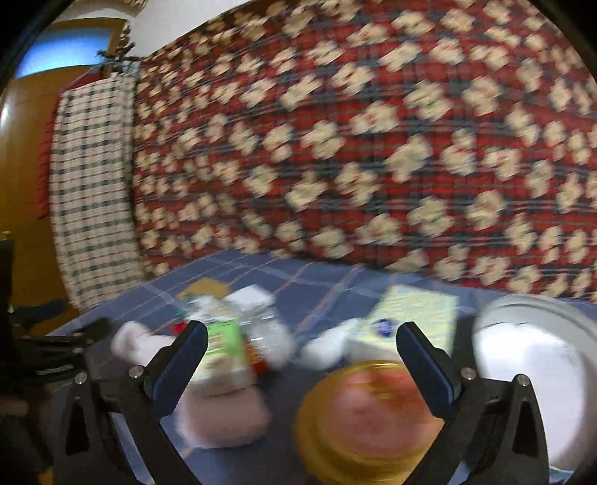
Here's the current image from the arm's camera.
Question: Give the depth of pixel (150, 139) relative to the camera.
Answer: Estimated at 641 millimeters.

Question: What's the distance from my viewpoint to pixel (303, 221)?
Answer: Depth: 470 millimeters.

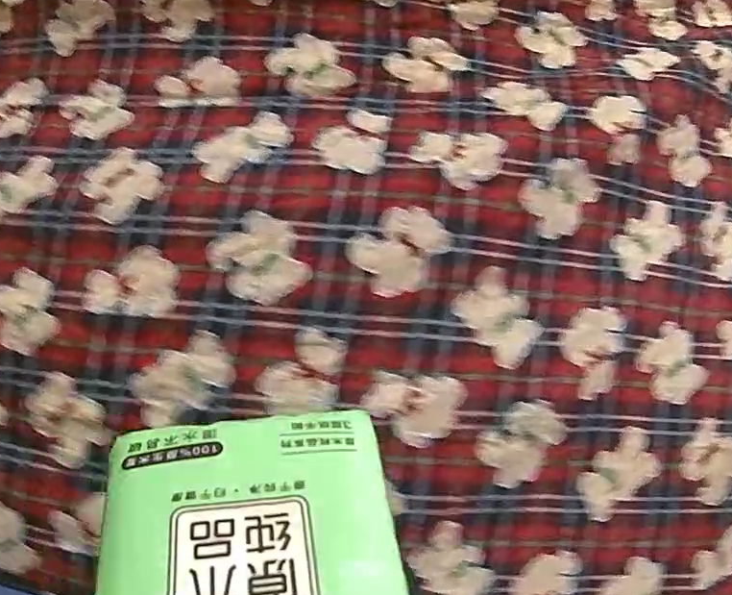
Question: Give the depth of pixel (668, 262) relative to the camera.
Answer: Estimated at 514 millimeters.

Question: What's the distance from my viewpoint to pixel (522, 53)?
Answer: Depth: 561 millimeters.

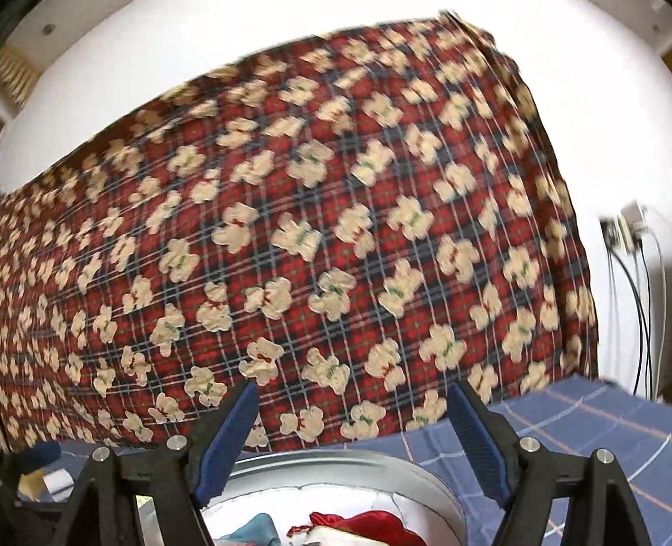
Question: Give the depth of pixel (432, 226) relative to the camera.
Answer: Estimated at 449 millimeters.

Question: What's the distance from my viewpoint to pixel (409, 270)?
Answer: Depth: 444 millimeters.

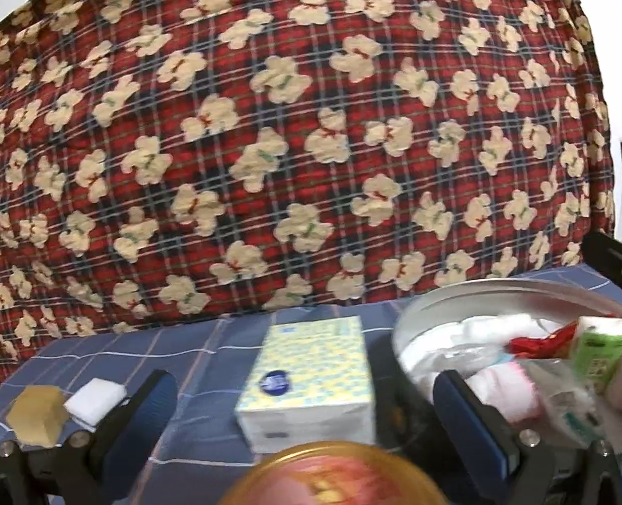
Question: Give the depth of pixel (132, 142) relative to the camera.
Answer: Estimated at 360 millimeters.

Question: What's the distance from my viewpoint to pixel (260, 182)?
Answer: Depth: 395 millimeters.

